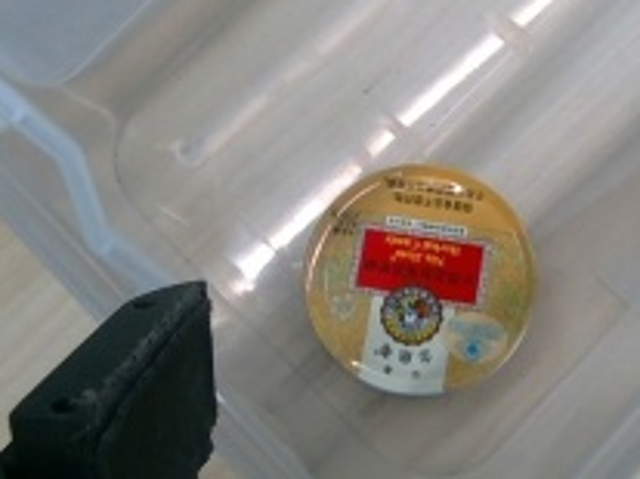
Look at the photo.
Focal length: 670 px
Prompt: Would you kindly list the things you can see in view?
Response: I can see a round gold tin, a clear plastic container, part of a dark gripper and a pale surface.

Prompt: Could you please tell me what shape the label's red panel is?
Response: The red panel is rectangular.

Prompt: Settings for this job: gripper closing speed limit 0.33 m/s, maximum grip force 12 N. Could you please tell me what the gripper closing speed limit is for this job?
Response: The gripper closing speed limit is 0.33 m/s.

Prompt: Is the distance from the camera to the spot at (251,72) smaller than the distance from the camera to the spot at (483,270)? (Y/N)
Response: N

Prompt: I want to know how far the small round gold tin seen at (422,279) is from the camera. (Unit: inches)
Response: 7.7 inches

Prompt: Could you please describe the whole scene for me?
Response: A round gold tin with a red label lies inside a clear plastic container, with its printing appearing upside down. A dark gripper part reaches in from the lower left, and a pale surface shows beyond the container's edge. Bright reflections streak across the clear plastic.

